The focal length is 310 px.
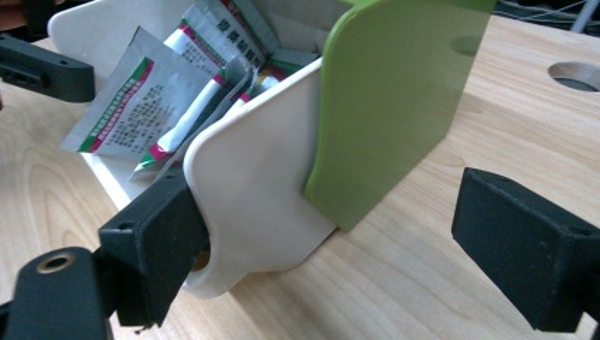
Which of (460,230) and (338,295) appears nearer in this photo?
(460,230)

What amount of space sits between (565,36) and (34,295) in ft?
1.468

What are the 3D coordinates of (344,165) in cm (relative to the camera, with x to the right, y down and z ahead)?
(2.0, -0.2, 13.2)

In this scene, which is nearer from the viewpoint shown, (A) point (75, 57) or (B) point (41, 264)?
(B) point (41, 264)

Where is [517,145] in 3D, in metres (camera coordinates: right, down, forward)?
(0.157, -0.018, 0.219)

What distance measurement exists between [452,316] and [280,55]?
0.170 metres

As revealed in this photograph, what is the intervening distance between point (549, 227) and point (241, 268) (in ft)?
0.310

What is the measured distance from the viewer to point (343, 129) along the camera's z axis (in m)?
0.116

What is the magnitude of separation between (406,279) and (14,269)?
0.230 meters

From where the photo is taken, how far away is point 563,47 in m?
0.302

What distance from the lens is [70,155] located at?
0.830ft

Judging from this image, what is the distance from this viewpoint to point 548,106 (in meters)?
0.245

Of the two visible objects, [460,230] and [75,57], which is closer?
[460,230]

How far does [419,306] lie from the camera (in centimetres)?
15.3

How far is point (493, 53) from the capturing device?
30.5 cm

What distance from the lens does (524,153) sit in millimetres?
214

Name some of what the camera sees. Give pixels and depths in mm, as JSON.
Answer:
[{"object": "sachets", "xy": [162, 92], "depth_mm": 155}, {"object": "drawer wall", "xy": [261, 176], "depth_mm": 93}]

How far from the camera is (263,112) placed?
80 mm
